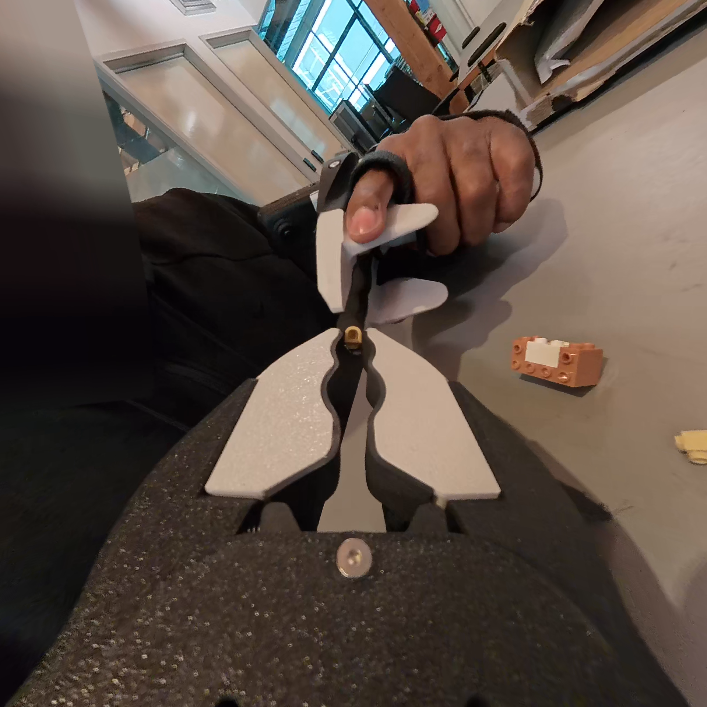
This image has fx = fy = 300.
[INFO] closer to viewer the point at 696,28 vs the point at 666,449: the point at 666,449
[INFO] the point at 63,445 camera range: 18 centimetres
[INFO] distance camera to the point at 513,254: 22 centimetres
